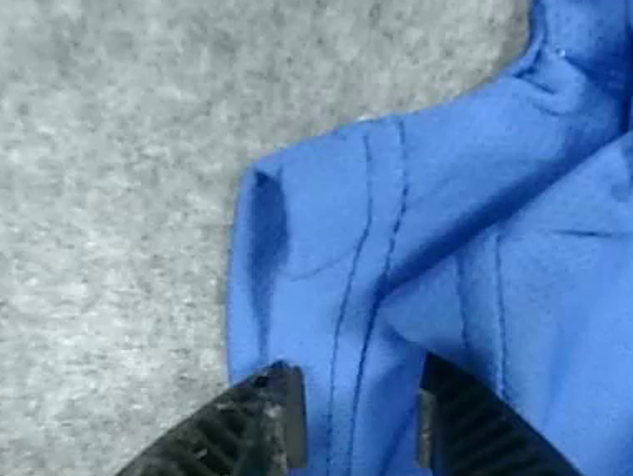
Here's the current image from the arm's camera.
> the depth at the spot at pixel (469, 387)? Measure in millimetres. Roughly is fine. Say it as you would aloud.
One hundred twelve millimetres.
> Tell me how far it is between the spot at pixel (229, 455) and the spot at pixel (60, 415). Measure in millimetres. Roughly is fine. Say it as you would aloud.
Thirty-eight millimetres.
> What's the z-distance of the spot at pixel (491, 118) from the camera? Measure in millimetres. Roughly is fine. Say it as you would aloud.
One hundred eleven millimetres.
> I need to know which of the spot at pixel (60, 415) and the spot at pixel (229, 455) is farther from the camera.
The spot at pixel (60, 415).
